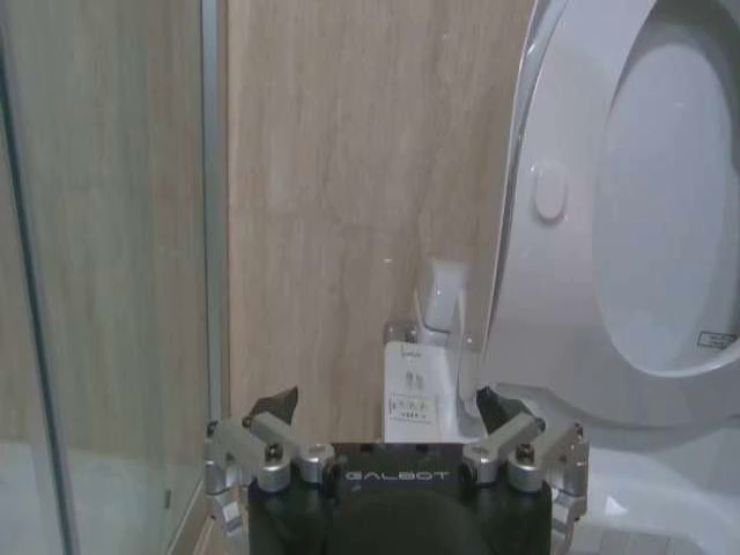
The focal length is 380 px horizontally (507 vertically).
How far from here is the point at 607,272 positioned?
1.401 feet

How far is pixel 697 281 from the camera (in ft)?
1.38

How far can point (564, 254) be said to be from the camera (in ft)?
1.13

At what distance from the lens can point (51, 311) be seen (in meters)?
0.37

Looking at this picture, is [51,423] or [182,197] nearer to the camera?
[51,423]

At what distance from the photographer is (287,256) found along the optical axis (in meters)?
0.67

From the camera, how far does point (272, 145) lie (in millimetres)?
638

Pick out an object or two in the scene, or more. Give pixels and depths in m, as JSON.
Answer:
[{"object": "lid", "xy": [524, 232], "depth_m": 0.340}]

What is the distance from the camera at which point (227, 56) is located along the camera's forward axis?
2.019ft

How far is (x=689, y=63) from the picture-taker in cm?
40.7

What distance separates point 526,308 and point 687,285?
237mm

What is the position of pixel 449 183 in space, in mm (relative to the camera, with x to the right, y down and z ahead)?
(140, -131, 665)

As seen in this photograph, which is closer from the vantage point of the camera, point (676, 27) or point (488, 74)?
point (676, 27)

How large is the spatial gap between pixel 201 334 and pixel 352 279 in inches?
11.27

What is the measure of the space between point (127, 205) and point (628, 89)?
2.005 feet

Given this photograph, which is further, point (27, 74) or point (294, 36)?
point (294, 36)

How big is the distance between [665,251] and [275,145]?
562mm

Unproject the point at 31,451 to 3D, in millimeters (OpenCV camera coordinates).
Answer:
(-334, 126, 373)
